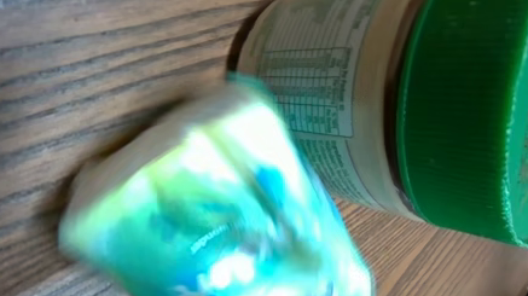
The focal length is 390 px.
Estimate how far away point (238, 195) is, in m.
0.095
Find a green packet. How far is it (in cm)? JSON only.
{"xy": [203, 219], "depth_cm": 9.1}
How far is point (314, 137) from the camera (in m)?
0.098
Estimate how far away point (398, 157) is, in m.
0.083
